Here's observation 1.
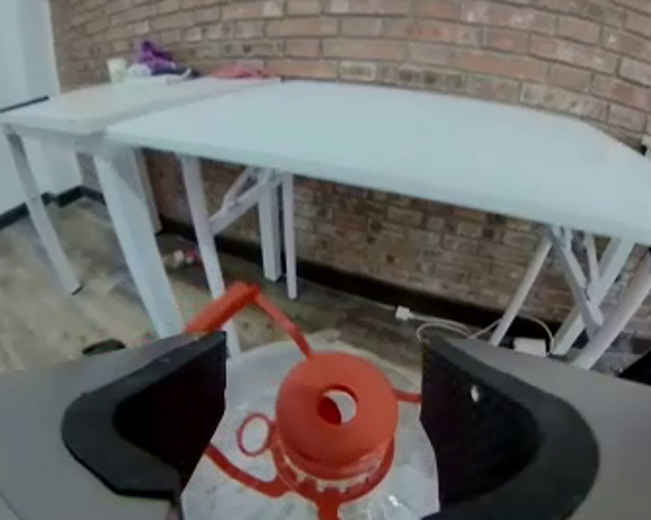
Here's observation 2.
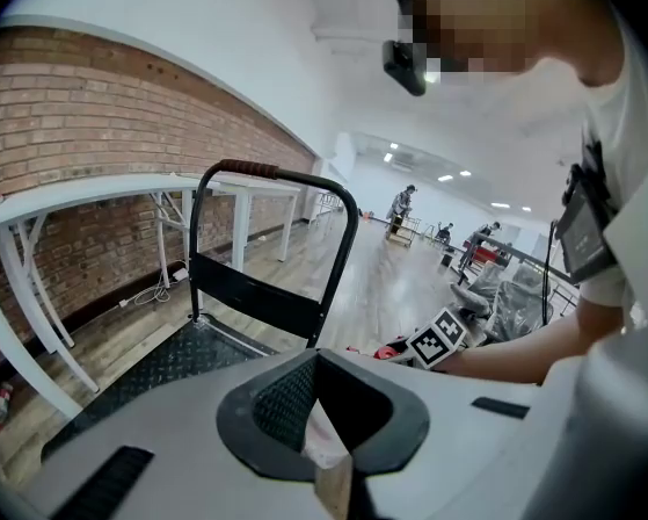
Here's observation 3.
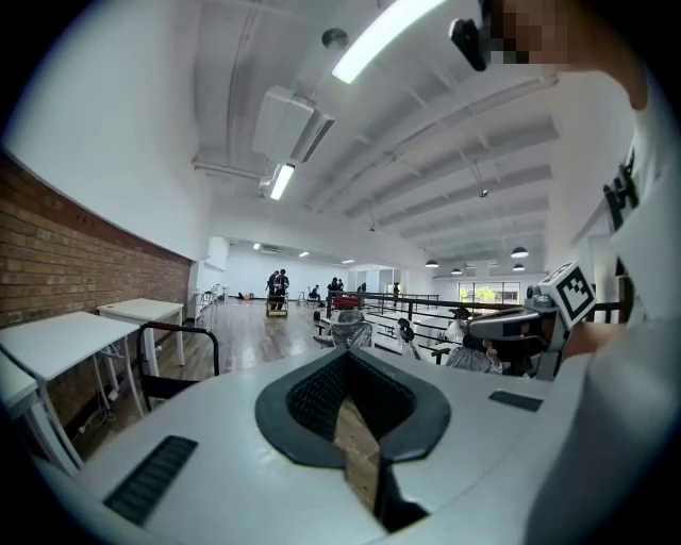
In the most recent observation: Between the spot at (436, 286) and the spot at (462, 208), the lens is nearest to the spot at (462, 208).
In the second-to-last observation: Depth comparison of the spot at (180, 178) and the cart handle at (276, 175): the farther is the spot at (180, 178).
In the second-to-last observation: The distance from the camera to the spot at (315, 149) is 2.687 m.
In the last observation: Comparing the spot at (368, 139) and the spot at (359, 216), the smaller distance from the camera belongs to the spot at (368, 139).
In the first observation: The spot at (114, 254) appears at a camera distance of 1.240 m.
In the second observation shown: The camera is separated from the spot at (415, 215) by 4.784 m.
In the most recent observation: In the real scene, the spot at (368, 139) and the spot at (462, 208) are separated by 3.426 m, point to point.
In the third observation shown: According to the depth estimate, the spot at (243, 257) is 5.530 m from the camera.
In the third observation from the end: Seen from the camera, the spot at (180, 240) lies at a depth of 1.367 m.
